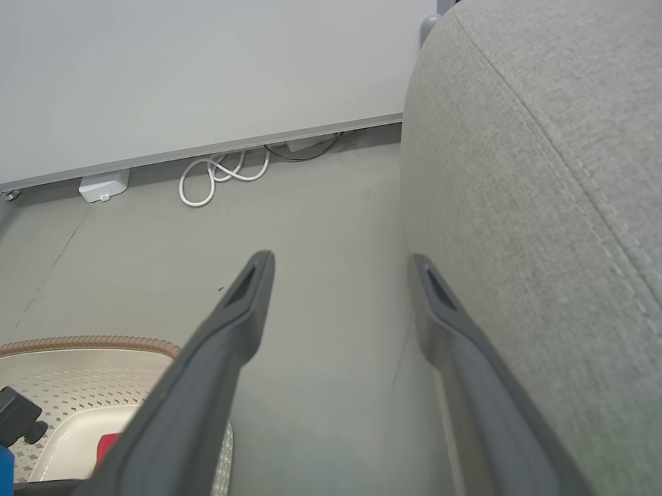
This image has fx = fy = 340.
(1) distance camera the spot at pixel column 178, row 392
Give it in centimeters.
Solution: 6.3 cm.
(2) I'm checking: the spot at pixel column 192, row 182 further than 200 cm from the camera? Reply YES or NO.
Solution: NO.
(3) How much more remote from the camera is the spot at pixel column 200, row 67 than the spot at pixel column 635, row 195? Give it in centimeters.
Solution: 45.3 cm.
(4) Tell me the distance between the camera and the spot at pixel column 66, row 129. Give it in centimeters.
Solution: 62.9 cm.
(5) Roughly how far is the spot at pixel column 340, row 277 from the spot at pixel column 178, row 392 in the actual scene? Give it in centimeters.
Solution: 45.9 cm.
